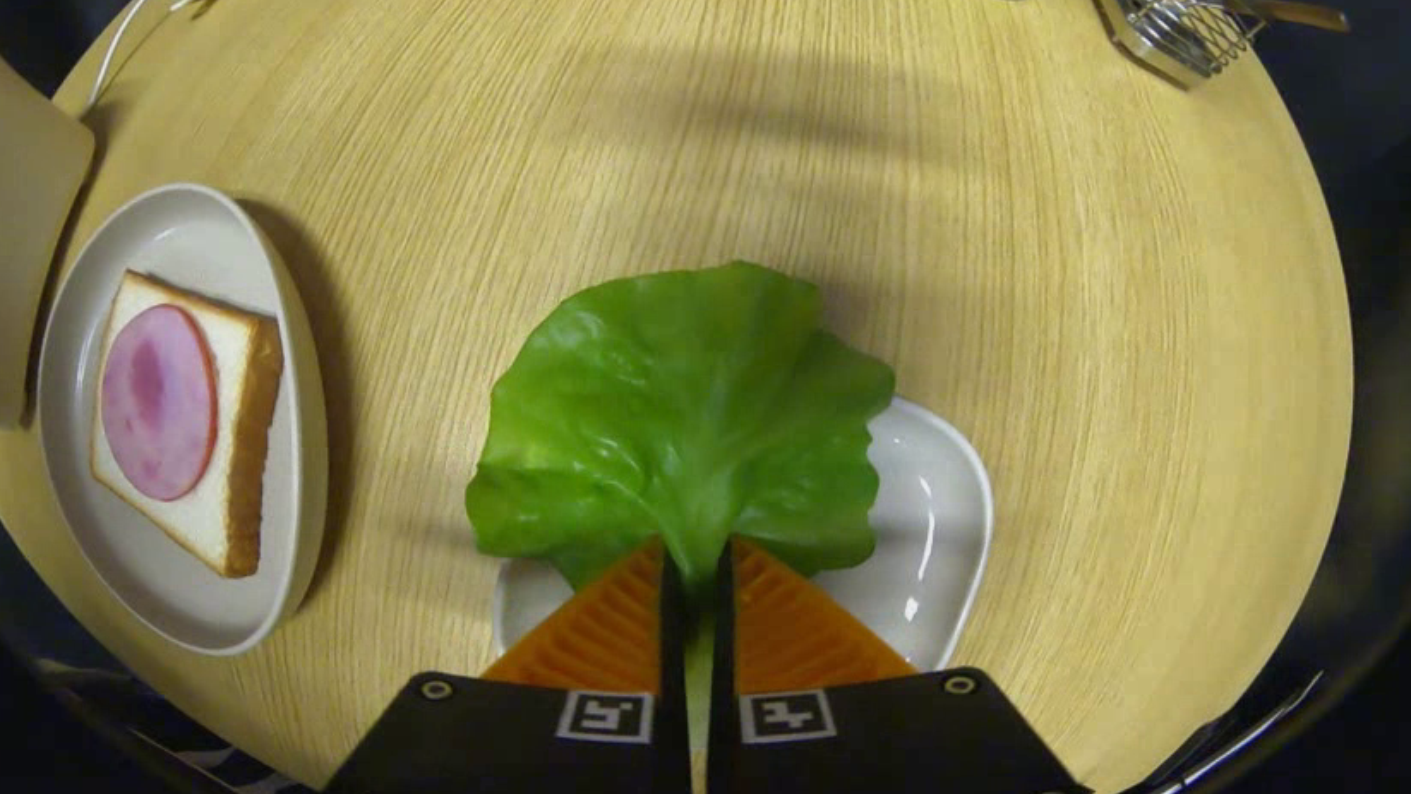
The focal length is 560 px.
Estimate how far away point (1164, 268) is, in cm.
18.1
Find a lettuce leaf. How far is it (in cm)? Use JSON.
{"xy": [686, 415], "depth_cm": 14.1}
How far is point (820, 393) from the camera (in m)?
0.147
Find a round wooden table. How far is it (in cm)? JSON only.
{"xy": [654, 144], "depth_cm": 18.6}
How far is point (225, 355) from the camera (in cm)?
13.8
